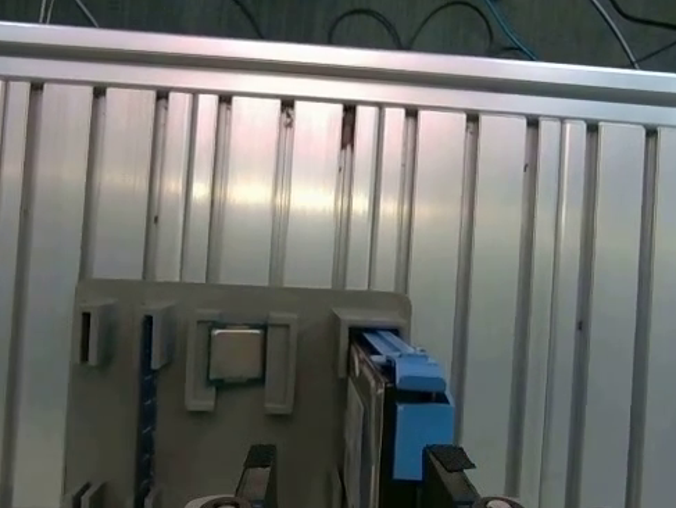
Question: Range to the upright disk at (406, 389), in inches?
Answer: About 7.6 in.

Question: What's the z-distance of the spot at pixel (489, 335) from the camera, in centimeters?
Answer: About 35.7 cm.

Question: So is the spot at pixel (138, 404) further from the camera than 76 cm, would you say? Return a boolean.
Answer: False

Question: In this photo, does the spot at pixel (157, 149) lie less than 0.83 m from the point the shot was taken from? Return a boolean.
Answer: True

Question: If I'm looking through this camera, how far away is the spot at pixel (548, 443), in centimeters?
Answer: About 35.8 cm.

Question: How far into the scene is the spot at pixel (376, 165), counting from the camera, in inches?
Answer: About 14.1 in.

